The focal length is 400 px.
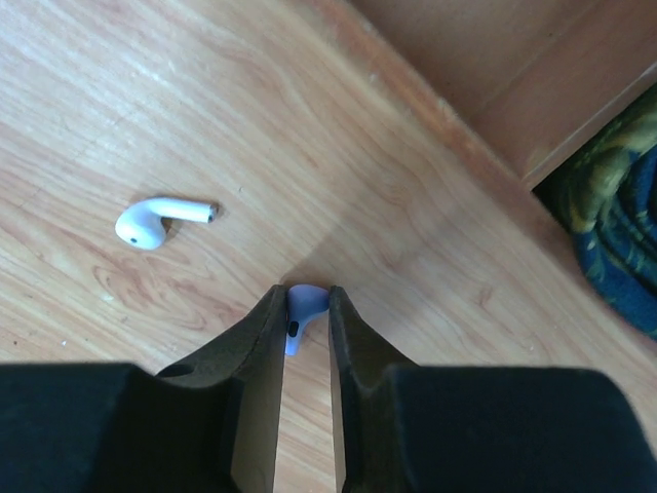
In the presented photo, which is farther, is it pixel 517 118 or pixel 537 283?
pixel 537 283

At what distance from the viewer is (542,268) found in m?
0.145

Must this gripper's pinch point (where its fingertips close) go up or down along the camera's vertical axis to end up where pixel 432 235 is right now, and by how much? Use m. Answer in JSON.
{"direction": "up", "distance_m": 0.022}

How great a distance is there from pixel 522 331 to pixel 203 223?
129mm

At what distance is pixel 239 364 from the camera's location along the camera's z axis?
0.078m

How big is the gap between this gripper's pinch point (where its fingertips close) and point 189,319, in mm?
50

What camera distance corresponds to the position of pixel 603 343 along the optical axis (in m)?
0.160

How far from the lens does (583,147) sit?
8.2cm

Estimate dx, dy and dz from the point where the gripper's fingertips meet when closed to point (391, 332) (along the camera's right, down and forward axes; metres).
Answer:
(0.033, 0.016, 0.010)

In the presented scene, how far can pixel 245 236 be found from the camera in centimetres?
14.2

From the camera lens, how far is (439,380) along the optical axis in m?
0.033

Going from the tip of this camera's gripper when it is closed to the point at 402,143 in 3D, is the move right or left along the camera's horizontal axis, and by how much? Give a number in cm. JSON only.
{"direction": "right", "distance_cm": 3.1}

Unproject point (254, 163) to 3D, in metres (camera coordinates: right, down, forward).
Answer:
(-0.023, -0.026, 0.130)

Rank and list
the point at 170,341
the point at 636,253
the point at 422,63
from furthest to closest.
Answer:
the point at 170,341 → the point at 422,63 → the point at 636,253

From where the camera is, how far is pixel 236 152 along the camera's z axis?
129 mm

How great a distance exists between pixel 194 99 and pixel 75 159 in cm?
4.6

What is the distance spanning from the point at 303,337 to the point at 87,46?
12.2 centimetres

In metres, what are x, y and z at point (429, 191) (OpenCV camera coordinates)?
(0.035, -0.017, 0.133)

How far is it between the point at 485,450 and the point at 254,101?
0.376 feet

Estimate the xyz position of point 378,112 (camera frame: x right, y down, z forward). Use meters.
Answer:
(0.016, -0.040, 0.122)

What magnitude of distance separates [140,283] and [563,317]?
0.537ft

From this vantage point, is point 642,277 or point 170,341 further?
point 170,341

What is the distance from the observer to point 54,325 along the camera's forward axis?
0.527 ft

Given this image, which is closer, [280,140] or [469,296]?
[280,140]

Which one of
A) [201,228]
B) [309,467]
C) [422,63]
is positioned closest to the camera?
[422,63]

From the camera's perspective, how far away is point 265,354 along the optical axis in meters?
0.086

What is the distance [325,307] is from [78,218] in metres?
0.094
